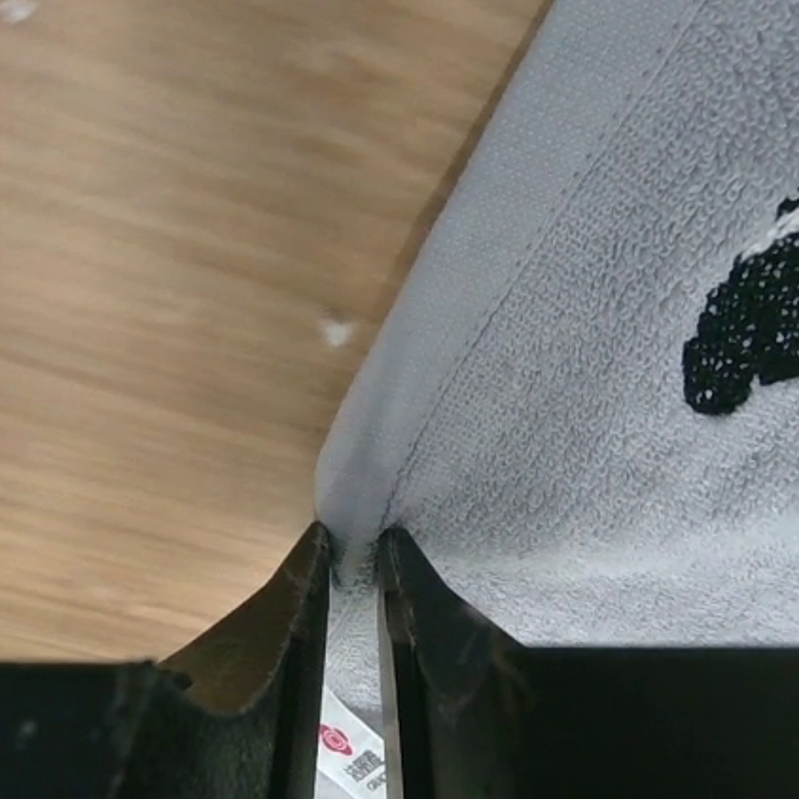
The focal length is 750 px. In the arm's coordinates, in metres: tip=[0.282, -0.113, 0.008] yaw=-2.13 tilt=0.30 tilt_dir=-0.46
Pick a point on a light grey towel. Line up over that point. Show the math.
Light grey towel: at (618, 470)
Going straight down, the gripper lands at: (356, 538)
Error right in the image: about 0.049 m
Error up in the image: about 0.019 m
Image right, in the arm's axes = (cos(yaw), sin(yaw)) = (cos(-2.13), sin(-2.13)) = (-0.531, -0.848)
Image up, in the arm's axes = (-sin(yaw), cos(yaw)) = (0.848, -0.531)
Move = error right * image right + error up * image up = 0.049 * (-0.531, -0.848) + 0.019 * (0.848, -0.531) = (-0.010, -0.052) m
Target = tip + move = (0.282, -0.113) + (-0.010, -0.052) = (0.272, -0.165) m
Length of the move = sqrt((-0.010)^2 + (-0.052)^2) = 0.053 m
Lined up before moving (within 0.02 m)? 0.053 >= 0.02, so no
